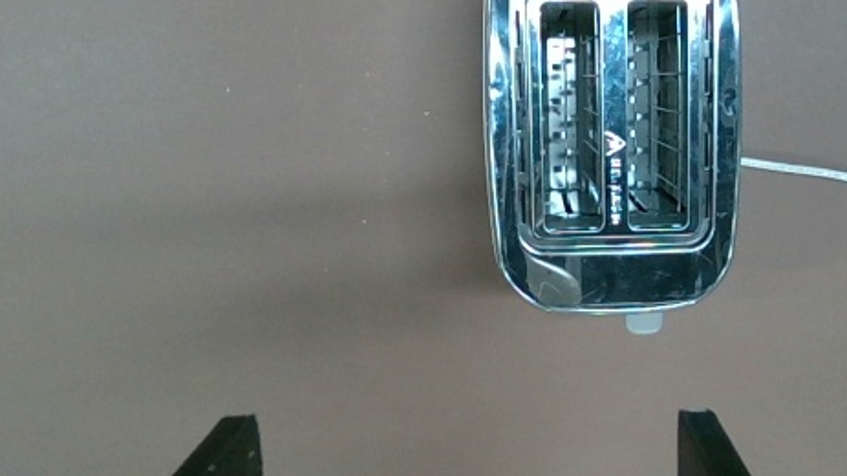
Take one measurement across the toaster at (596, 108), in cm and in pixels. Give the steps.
True size ≈ 15.5 cm
Endpoints: (485, 108), (739, 108)
Size in pixels = 739 − 485 = 254 px
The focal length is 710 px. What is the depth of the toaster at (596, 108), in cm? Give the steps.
Distance from the camera = focal length × true size ÷ size in pixels = 710 × 15.5 ÷ 254 = 43.3 cm
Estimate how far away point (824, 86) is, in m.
0.603
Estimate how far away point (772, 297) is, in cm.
62.9
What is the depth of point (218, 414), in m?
0.652
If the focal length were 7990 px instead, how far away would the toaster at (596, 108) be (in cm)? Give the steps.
Distance from the camera = focal length × true size ÷ size in pixels = 7990 × 15.5 ÷ 254 = 487.6 cm
